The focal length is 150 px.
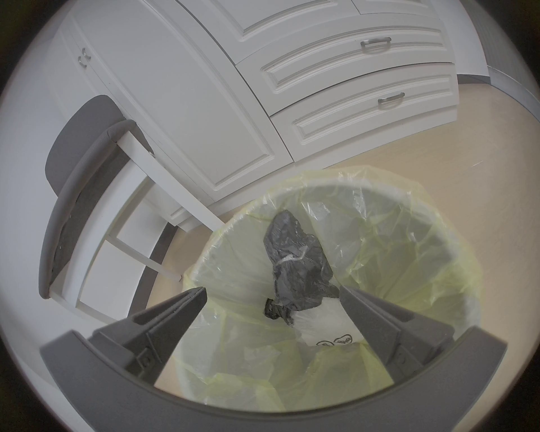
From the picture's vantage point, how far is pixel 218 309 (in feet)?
0.466

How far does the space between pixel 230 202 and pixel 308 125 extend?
1.521 ft

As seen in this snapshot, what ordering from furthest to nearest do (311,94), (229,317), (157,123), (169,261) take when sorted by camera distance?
1. (169,261)
2. (157,123)
3. (311,94)
4. (229,317)

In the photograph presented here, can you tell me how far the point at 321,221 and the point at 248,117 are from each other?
420 millimetres

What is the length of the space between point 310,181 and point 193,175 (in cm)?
57.0

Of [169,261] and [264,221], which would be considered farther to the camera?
[169,261]

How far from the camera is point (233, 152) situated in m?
0.486

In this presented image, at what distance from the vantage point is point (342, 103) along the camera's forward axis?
1.130 ft

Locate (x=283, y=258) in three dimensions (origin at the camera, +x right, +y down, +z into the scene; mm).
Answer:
(14, 44, 150)

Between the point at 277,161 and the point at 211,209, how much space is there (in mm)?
417

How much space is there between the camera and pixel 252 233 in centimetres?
17.2

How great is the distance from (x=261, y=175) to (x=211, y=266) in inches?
17.96

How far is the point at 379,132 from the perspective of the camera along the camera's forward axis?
39.6 cm

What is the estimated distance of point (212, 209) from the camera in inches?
28.32

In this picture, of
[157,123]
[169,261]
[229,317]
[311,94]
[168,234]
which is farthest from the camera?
[168,234]

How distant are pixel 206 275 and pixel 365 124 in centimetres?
58.3

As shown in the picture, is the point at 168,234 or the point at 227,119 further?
the point at 168,234

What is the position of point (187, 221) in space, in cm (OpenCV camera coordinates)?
(-49.7, 3.2, 80.1)

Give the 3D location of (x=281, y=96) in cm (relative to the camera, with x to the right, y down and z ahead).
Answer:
(3.4, -34.6, 34.6)

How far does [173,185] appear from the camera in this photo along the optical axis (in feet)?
0.650

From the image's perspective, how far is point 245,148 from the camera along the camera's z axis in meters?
0.476

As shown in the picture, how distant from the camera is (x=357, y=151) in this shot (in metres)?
0.462

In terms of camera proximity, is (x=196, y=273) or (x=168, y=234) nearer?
(x=196, y=273)
